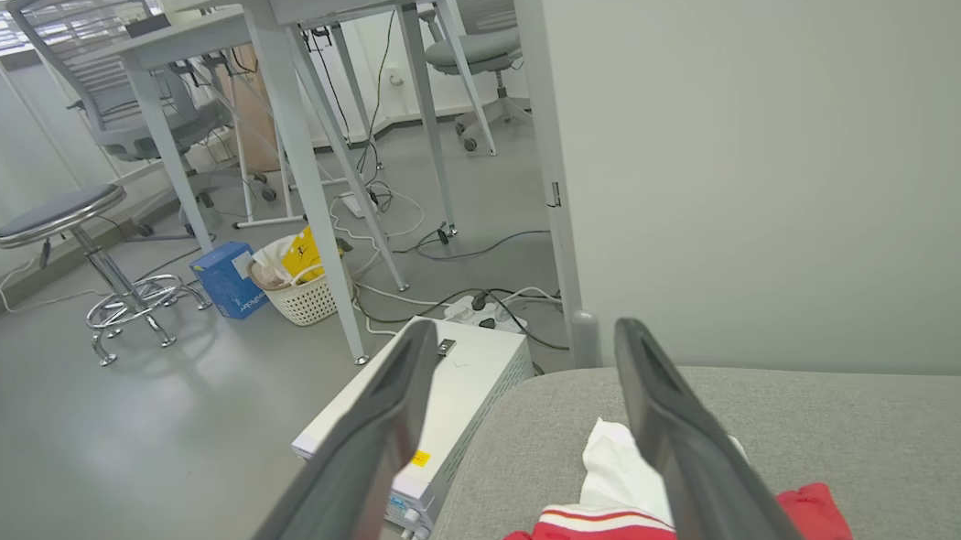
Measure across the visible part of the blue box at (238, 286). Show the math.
Physical size: about 22.1 cm
Edge pixels: (215, 248), (254, 311)
Apparent size = sqrt((254 - 215)^2 + (311 - 248)^2) = 74 px
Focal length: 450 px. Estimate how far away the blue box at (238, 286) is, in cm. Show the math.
Depth = focal length * physical size / apparent size = 450 * 22.1 / 74 = 134.4 cm
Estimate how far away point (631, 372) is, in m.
0.09
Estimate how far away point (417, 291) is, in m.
1.33
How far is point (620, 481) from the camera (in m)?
0.32
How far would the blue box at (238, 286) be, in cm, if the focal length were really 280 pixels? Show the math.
Depth = focal length * physical size / apparent size = 280 * 22.1 / 74 = 83.6 cm
